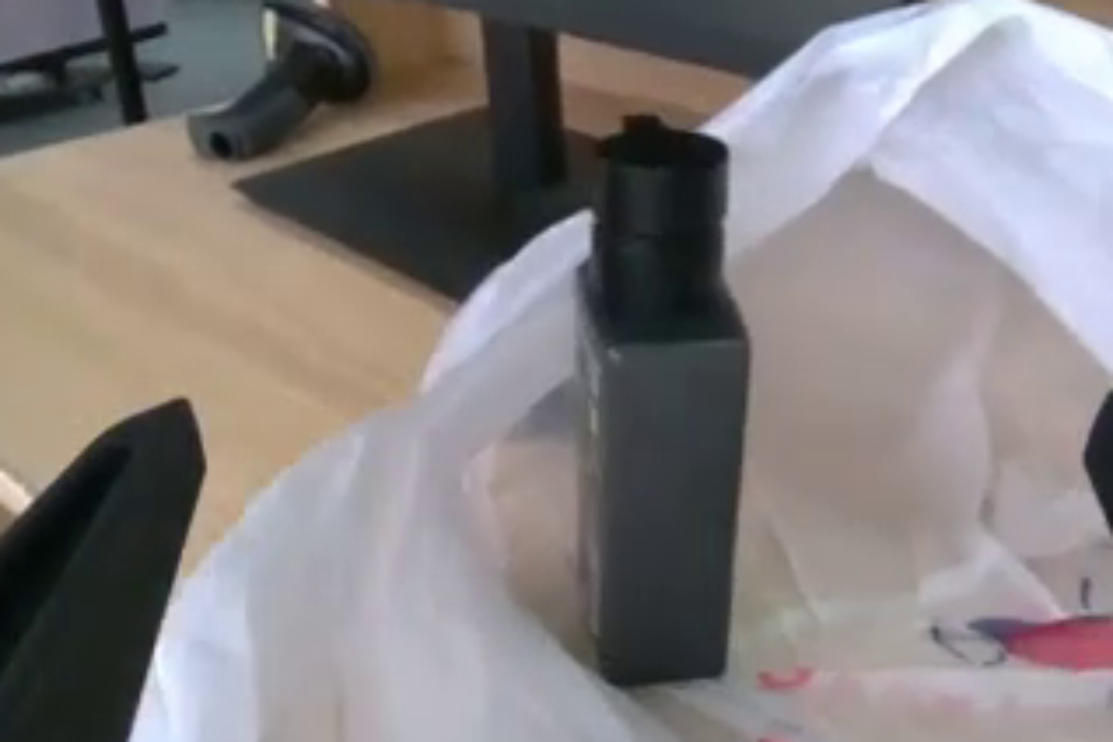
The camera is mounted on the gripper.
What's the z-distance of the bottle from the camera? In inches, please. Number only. 10.5
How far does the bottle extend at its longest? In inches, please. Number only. 5.6
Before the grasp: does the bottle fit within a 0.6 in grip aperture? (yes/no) No
